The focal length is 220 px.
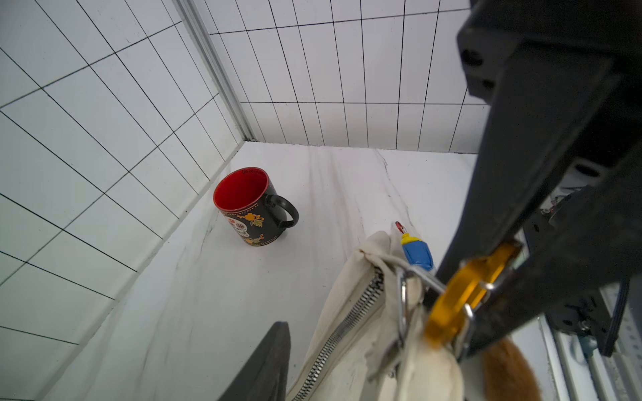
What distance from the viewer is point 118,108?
0.42 metres

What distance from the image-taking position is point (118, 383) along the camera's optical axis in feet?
1.09

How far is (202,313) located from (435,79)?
61.6cm

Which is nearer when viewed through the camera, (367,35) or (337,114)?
(367,35)

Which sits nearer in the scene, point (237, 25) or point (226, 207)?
point (226, 207)

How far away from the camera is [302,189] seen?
1.711ft

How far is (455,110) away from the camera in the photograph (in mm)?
512

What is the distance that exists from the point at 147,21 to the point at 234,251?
18.25 inches

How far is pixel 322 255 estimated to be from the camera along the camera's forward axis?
41.3 centimetres

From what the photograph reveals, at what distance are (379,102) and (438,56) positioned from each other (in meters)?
0.15

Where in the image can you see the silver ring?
(403,302)

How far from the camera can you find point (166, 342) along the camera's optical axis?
35.8 cm

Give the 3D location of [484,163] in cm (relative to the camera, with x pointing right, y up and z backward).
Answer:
(4.3, 1.0, -6.4)

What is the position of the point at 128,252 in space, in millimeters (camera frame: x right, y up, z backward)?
(-412, -97, -456)

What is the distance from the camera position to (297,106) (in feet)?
2.06

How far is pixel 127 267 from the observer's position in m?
0.45

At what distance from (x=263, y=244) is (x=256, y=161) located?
0.26 m
